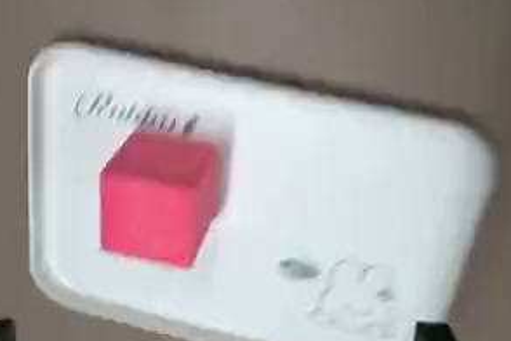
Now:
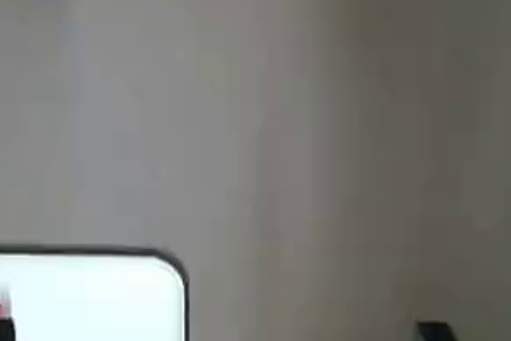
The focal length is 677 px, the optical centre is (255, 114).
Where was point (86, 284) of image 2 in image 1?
[343, 142]
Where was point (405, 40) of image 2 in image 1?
out of view
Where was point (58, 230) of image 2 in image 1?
[320, 60]
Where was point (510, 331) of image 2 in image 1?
out of view
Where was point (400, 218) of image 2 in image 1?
out of view
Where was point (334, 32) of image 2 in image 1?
out of view
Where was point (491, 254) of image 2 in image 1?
out of view
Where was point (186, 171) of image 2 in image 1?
out of view
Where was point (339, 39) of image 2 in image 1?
out of view
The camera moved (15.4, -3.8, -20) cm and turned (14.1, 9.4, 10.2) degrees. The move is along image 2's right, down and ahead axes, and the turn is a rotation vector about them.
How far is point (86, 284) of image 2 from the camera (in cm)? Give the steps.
Same point in image 1: (343, 142)
Lens distortion: small
With the camera's turn undone = (343, 142) rotated by (-14.1, -9.4, -10.2) degrees = (252, 306)
Disparity in x = 252 - 86 = 166 px
Pixels from centre = 252 - 255 = -3 px
Depth = (focal length · move right - pixels from centre · move ahead) / disparity = (677 · 15.4 - (-3) · (-20)) / 166 = (10425.8 - 60) / 166 = 10365.8 / 166 = 62.4 cm
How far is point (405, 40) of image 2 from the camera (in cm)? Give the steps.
Same point in image 1: out of view, so can't triangulate
Depth ≈ 58.7 cm
